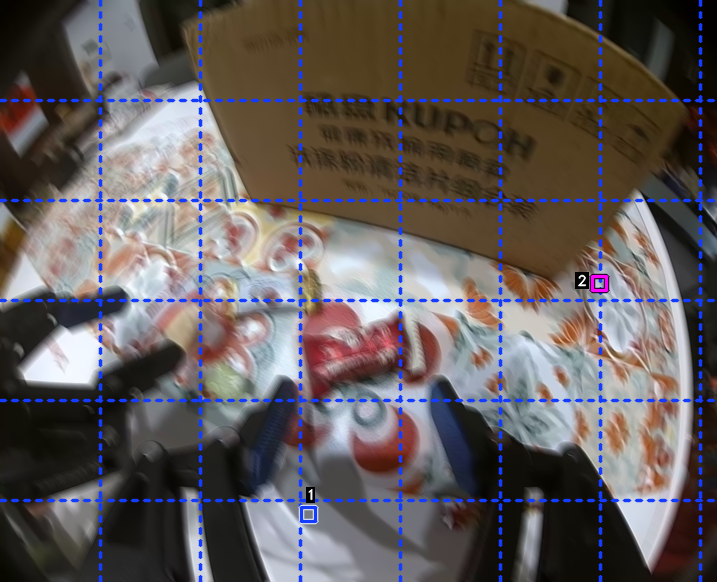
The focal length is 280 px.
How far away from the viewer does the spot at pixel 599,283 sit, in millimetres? 156 millimeters
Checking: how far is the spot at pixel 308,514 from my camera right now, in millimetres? 109 millimeters
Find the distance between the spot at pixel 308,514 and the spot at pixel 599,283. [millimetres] 250 millimeters
